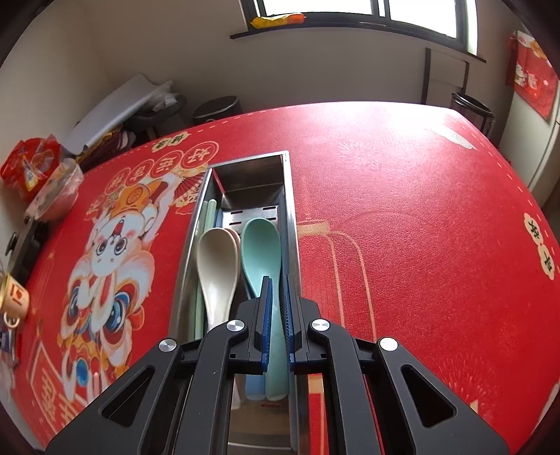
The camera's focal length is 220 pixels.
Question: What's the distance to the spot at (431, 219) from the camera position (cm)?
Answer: Roughly 18.9 centimeters.

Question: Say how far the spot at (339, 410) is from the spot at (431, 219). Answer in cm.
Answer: Looks like 22.0 centimeters.

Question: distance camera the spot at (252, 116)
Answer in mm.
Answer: 396 millimeters or so.

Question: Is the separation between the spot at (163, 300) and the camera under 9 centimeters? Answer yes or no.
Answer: no

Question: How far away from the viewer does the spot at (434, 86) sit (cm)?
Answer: It's about 78.7 centimeters away.

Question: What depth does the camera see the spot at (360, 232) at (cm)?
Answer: That's 19.8 centimeters.

